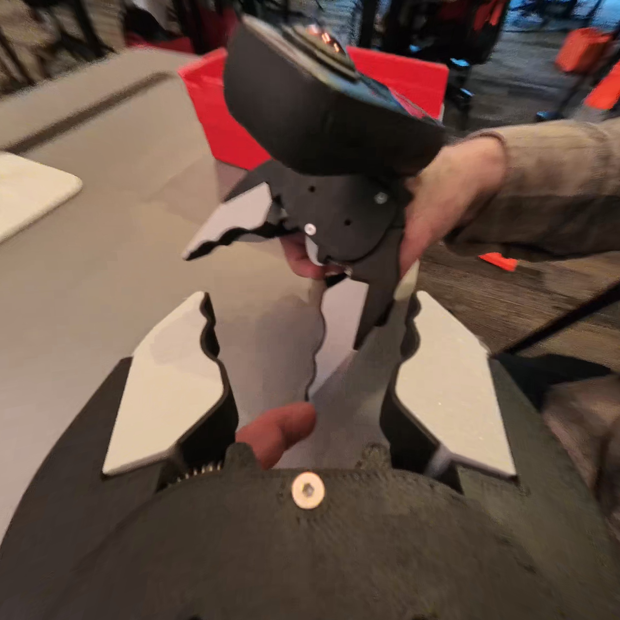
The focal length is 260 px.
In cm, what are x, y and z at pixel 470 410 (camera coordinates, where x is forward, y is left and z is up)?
(6.7, -4.1, -2.6)

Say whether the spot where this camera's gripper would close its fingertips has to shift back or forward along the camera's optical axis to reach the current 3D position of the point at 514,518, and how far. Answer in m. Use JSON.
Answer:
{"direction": "back", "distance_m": 0.094}

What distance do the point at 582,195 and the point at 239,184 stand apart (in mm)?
236

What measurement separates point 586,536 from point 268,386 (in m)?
0.190

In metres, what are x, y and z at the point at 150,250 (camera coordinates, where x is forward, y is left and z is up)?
(0.289, 0.177, 0.066)

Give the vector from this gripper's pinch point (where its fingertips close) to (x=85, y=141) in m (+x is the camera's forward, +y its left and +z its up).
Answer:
(0.262, 0.350, 0.251)

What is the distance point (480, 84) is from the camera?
2.558 metres

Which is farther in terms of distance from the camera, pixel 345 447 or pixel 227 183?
pixel 227 183

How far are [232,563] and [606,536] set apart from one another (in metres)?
0.065

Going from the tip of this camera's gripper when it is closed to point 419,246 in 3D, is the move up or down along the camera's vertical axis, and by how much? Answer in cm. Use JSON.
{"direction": "up", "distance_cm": 3.0}

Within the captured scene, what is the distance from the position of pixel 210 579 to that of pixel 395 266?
135 mm

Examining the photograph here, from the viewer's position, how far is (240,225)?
17.8 centimetres

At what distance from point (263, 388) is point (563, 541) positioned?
0.189m

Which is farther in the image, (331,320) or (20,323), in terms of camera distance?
(20,323)

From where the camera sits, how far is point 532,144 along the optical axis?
170 mm

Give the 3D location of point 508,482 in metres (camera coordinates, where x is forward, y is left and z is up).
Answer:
(0.054, -0.041, -0.036)

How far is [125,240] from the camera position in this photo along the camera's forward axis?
0.295 metres

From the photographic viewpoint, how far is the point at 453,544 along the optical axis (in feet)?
0.139

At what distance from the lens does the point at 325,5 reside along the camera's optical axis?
3871mm

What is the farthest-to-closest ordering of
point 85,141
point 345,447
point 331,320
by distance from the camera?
point 85,141
point 345,447
point 331,320

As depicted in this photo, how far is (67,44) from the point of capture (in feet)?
7.120

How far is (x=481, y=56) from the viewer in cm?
170.3

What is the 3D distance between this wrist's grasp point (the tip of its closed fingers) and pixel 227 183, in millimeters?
299

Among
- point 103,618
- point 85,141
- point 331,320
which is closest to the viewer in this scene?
point 103,618

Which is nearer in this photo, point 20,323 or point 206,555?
point 206,555

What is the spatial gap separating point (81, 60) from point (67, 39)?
0.187 m

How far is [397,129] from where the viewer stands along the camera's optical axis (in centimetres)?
8.9
